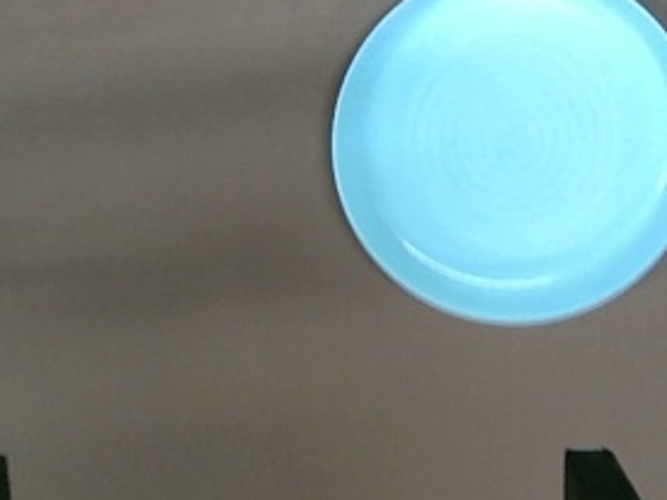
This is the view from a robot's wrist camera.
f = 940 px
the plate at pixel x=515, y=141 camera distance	0.484m
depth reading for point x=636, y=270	0.491m
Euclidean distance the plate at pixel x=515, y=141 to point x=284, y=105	0.122m
